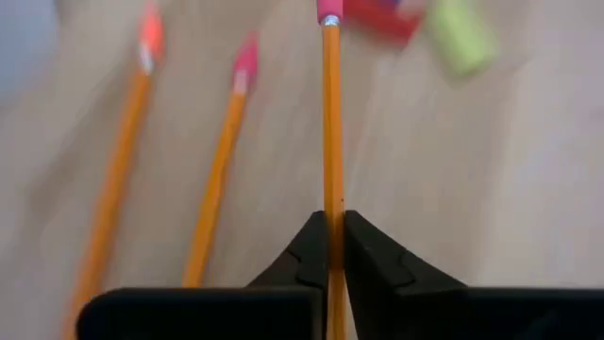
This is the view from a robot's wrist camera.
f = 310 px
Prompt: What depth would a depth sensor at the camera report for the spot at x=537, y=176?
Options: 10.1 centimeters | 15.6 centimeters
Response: 15.6 centimeters

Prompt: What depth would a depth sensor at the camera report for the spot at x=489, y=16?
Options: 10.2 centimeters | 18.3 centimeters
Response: 18.3 centimeters

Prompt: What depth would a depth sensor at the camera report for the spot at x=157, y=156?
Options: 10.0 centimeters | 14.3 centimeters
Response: 14.3 centimeters

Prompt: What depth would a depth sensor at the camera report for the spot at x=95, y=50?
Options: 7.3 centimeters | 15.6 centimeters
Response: 15.6 centimeters

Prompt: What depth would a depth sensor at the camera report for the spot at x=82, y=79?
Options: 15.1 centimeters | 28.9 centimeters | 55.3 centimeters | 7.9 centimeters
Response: 15.1 centimeters

